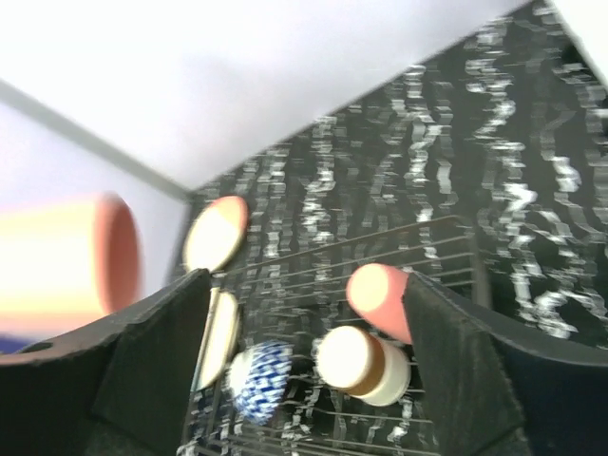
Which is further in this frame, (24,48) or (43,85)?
(43,85)

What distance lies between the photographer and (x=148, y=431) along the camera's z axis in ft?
0.314

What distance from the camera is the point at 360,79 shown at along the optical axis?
74.8cm

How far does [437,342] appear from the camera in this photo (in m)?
0.111

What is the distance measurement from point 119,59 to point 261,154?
14.43 inches

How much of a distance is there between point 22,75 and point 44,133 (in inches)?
5.03

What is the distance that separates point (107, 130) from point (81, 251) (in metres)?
0.851

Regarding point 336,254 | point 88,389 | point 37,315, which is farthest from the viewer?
point 336,254

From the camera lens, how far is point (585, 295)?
369 mm

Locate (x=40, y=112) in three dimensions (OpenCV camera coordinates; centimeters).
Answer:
(-62.5, -27.9, 85.9)

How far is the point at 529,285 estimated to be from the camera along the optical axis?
0.407 meters

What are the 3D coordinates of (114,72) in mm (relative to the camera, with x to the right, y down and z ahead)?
(-405, -334, 772)

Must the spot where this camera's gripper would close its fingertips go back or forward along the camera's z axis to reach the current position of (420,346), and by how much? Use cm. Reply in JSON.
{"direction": "back", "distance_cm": 2.1}

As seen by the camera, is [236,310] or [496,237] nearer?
[496,237]

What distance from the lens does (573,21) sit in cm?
48.4

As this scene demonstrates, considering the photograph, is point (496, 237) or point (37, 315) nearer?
point (37, 315)

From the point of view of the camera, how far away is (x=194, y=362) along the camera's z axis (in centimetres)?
13.2

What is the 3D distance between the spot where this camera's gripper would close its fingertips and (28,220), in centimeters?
17.4

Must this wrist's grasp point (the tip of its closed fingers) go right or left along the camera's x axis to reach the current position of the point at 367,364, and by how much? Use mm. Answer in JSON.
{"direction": "right", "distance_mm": 62}

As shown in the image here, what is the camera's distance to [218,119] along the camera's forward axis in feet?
2.846

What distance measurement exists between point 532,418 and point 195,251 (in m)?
0.914

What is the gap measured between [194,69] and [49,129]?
0.413 metres

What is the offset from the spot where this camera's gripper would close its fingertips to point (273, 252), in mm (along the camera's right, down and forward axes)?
(-67, 20, 588)

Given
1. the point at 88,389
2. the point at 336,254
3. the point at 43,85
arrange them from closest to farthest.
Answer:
the point at 88,389
the point at 336,254
the point at 43,85

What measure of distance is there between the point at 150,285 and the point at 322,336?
23.20 inches

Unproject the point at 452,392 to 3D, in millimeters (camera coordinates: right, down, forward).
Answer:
(39, 43, 100)

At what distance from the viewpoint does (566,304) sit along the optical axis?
1.236 feet
